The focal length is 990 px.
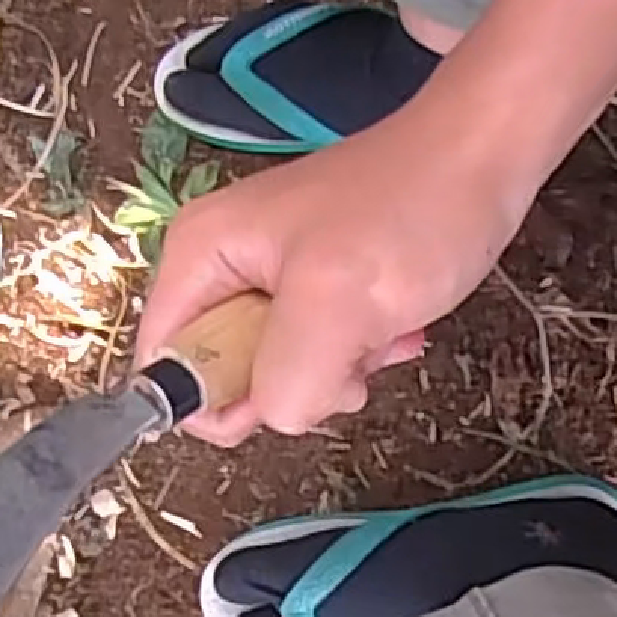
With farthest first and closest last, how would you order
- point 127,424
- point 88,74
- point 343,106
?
point 88,74 → point 343,106 → point 127,424

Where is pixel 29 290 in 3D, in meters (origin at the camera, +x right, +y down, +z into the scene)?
(-0.187, -0.011, 0.649)

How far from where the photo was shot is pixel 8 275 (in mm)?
660

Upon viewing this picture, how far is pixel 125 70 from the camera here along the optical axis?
0.68 m

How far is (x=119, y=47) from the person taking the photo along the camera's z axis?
68.2 cm

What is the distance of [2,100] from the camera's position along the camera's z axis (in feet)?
2.17

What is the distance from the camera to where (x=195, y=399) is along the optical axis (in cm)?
25.4

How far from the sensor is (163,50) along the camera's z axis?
681 mm

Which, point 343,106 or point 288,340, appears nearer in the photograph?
point 288,340

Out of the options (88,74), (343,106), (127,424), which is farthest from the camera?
(88,74)

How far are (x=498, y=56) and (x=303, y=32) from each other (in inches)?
15.63

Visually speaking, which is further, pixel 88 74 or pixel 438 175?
pixel 88 74

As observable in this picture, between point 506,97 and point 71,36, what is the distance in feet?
1.61

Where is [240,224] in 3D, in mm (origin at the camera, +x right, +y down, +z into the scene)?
(-18, -23, 265)

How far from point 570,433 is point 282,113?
0.27m

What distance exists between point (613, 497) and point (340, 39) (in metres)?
0.33

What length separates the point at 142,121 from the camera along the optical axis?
660mm

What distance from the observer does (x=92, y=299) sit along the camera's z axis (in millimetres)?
653

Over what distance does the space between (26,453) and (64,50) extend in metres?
0.50

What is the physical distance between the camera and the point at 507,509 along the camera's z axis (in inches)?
25.38

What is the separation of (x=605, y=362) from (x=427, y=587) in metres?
0.18

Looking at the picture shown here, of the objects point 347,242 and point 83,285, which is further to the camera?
point 83,285

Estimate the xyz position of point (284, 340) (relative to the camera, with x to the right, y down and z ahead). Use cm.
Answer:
(-0.6, 0.7, 24.3)
